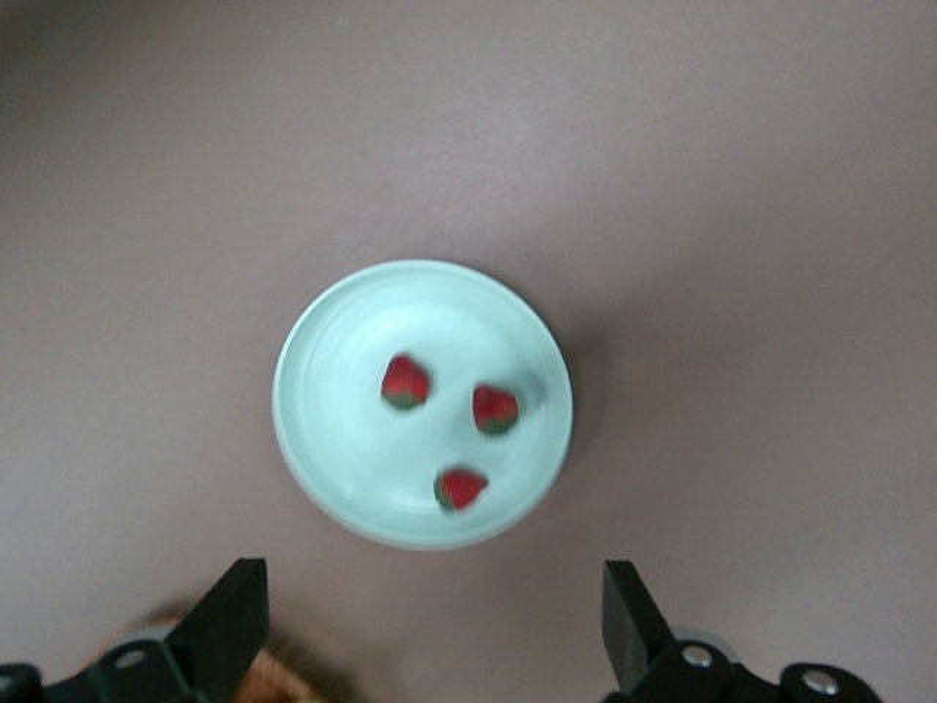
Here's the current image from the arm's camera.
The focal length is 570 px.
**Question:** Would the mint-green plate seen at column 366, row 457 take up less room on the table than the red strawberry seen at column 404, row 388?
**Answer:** no

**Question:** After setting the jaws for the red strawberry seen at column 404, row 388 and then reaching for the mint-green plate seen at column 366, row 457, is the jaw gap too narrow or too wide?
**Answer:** too narrow

